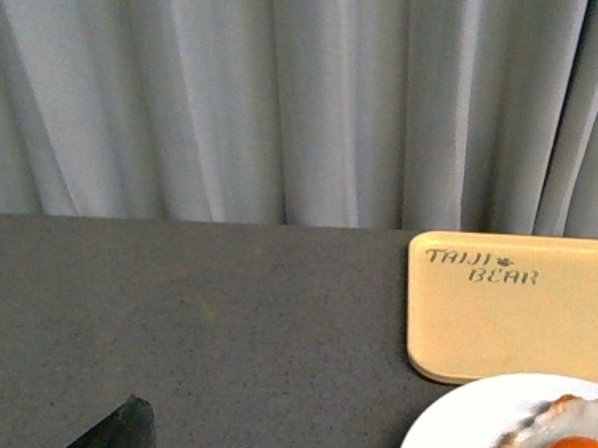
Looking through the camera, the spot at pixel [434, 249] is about 642 millimeters away.
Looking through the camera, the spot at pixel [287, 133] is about 657 millimeters away.
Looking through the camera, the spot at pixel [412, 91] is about 628 millimeters away.
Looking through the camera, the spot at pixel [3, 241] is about 704 millimeters away.
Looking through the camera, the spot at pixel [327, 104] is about 626 millimeters away.
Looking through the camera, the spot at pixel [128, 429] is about 90 millimeters away.
